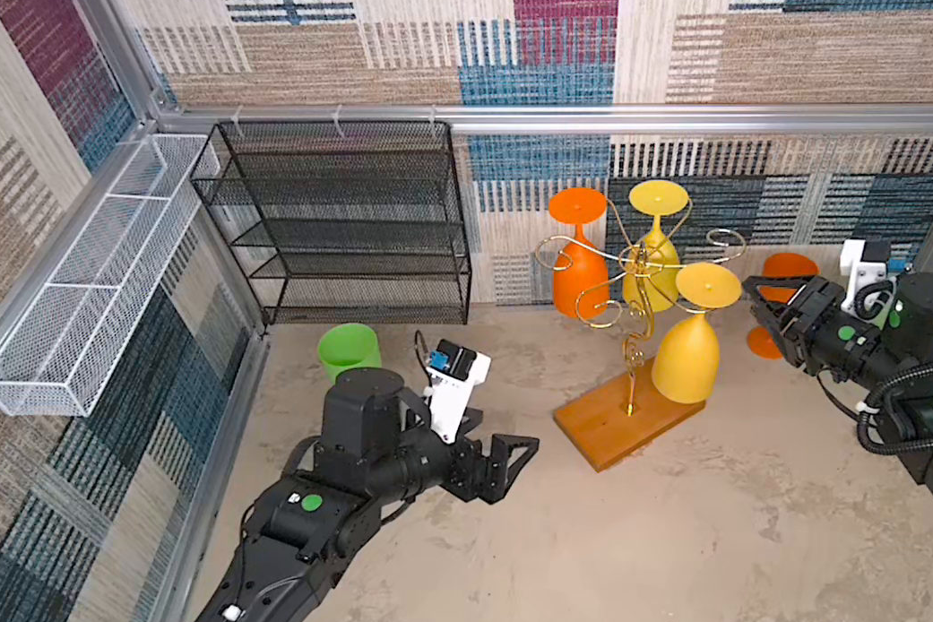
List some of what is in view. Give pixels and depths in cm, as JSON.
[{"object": "black mesh shelf rack", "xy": [332, 222], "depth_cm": 113.0}]
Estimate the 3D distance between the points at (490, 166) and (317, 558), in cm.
72.7
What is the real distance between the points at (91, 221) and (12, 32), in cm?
20.0
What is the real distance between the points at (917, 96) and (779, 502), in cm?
62.4
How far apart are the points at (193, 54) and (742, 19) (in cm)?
72.6
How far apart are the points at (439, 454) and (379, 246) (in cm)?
63.5
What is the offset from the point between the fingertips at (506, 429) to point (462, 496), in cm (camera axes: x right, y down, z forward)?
-3.5, 5.7, -8.9
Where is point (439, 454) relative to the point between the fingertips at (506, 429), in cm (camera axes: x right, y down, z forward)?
-5.5, 1.5, -10.3
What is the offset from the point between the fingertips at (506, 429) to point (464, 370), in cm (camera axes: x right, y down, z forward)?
-3.2, -6.4, -10.3
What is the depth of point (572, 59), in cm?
93.1
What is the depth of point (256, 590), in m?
0.476
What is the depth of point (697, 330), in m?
0.823
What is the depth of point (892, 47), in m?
0.926
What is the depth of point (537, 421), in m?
1.080
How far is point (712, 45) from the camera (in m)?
0.919
